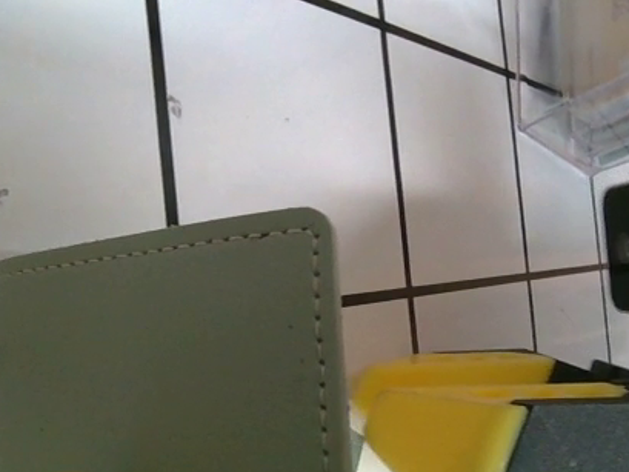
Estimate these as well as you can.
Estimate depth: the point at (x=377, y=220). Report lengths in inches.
8.5

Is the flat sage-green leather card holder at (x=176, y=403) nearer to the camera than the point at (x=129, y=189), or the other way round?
flat sage-green leather card holder at (x=176, y=403)

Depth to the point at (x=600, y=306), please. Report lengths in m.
0.363

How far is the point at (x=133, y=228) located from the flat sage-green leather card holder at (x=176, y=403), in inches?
2.8

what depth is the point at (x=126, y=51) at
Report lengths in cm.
15.2

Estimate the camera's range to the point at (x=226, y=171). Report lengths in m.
0.171

